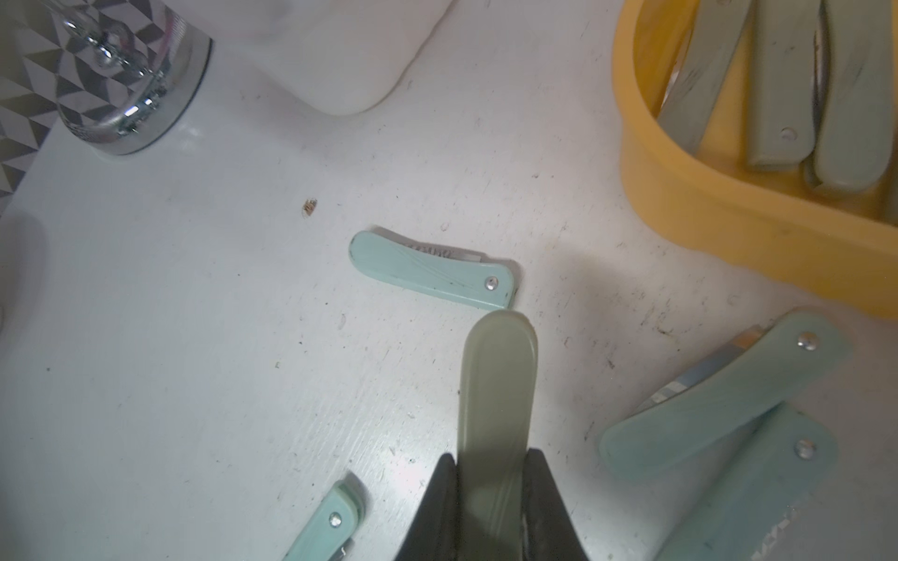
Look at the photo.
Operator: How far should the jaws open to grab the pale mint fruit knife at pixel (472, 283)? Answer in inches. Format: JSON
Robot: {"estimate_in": 0.8}
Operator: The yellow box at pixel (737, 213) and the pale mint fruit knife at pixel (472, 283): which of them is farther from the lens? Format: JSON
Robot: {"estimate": "pale mint fruit knife"}
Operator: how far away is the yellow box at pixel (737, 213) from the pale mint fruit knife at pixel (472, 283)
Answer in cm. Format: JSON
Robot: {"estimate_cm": 10.3}
